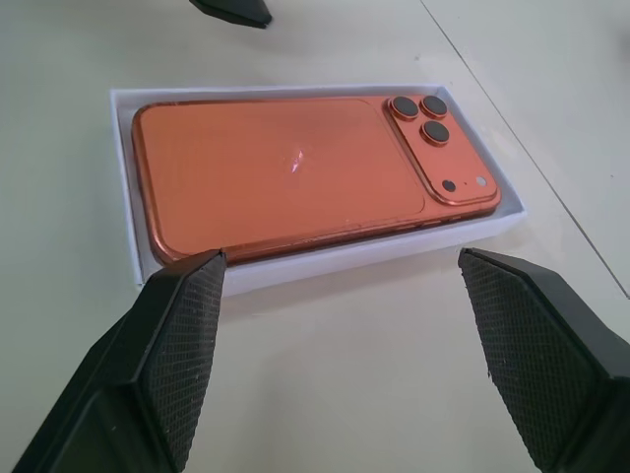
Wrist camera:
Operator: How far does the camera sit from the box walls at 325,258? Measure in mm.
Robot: 152 millimeters
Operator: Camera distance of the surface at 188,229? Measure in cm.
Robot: 13.8 centimeters
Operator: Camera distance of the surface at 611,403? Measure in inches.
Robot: 2.2 inches
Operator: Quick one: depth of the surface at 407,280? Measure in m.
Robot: 0.172 meters
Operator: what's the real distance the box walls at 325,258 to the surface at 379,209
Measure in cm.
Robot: 3.6 centimeters
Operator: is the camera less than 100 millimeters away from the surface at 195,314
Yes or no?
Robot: yes
